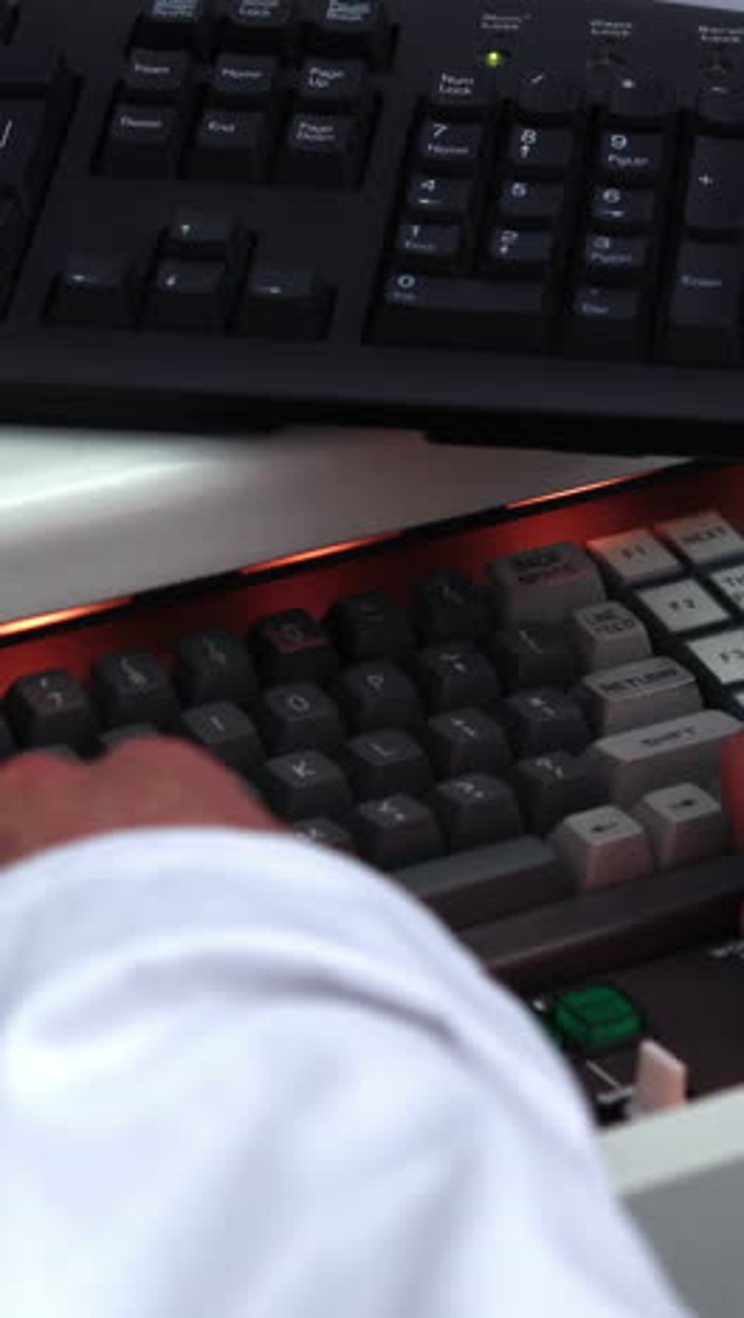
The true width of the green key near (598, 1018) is 0.019m.
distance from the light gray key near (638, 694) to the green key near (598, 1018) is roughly 0.114m
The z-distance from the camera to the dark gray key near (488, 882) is 1.031m.
